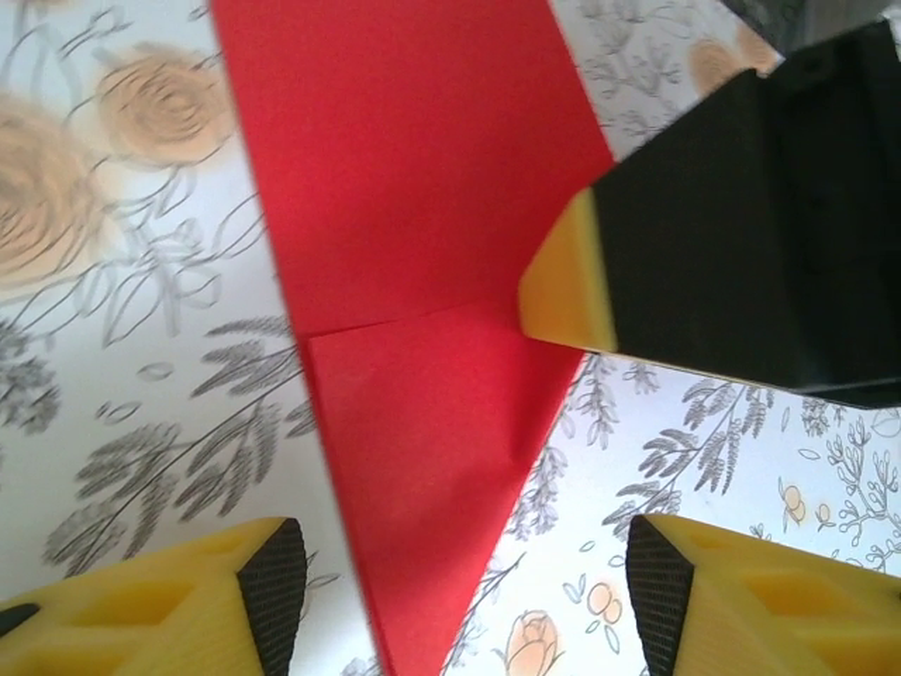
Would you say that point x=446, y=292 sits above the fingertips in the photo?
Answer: Yes.
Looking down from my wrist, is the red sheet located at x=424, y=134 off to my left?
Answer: Yes
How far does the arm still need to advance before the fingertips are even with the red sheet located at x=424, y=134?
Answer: 99 mm more.
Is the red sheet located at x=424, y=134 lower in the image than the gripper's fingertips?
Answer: No.
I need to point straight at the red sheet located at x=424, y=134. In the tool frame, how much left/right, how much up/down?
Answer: Shift 11 mm left and 56 mm up.
